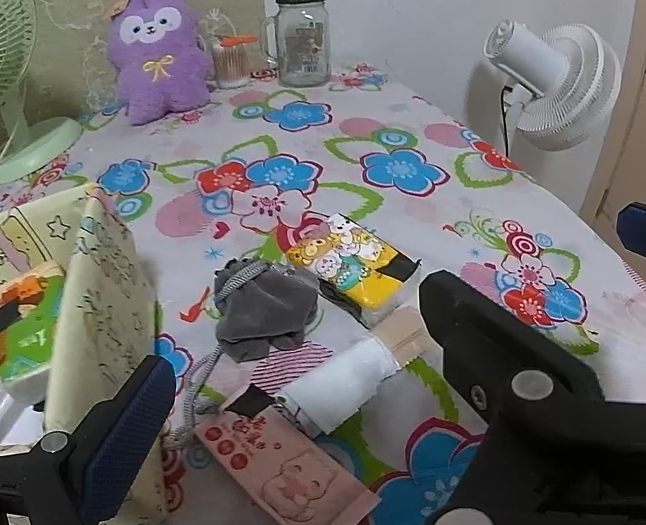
From the look of it, the surface at (89, 366) is 12cm from the camera.
The cream storage box at (102, 315) lies at roughly 15cm from the camera.
In camera coordinates, the pink packet at (287, 478) has a depth of 16cm.
From the viewpoint, the table at (450, 198) is farther than the surface at (416, 291) by approximately 7cm.
The Euclidean distance from the table at (450, 198) to the cream storage box at (102, 315) measures 28cm.
From the viewpoint of this photo, the surface at (566, 335) is 22cm away.
